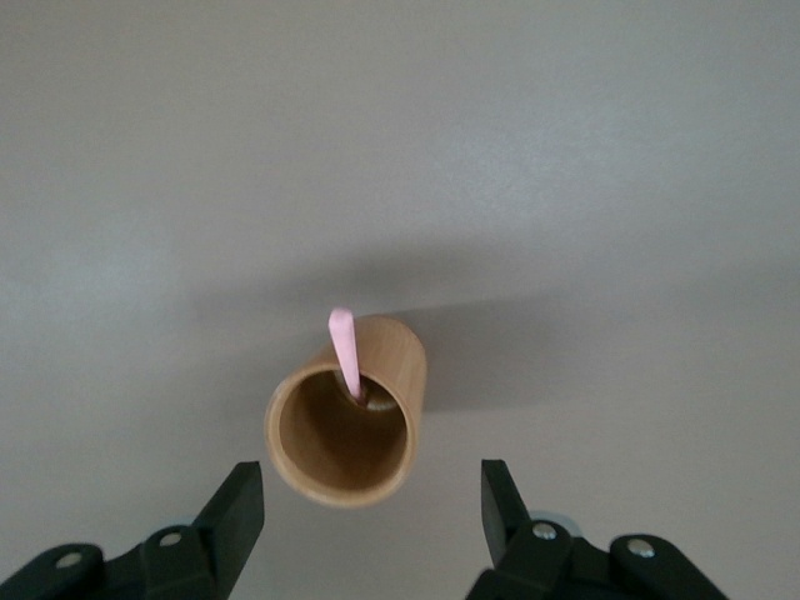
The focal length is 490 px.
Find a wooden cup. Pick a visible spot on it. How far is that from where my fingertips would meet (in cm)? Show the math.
Where the fingertips would meet: at (371, 478), depth ≈ 16.4 cm
Wooden cup: at (350, 429), depth ≈ 34.8 cm
Ahead = object depth − fingertip depth = 34.8 − 16.4 = 18.4 cm
Right of the fingertips ≈ -2.7 cm
Down from the fingertips ≈ 3.2 cm
Total distance = √(ahead² + right² + down²) = √(18.4² + (-2.7)² + 3.2²) = 18.9 cm
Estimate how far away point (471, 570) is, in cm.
40.1
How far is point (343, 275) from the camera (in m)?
0.369
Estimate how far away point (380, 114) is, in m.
0.345
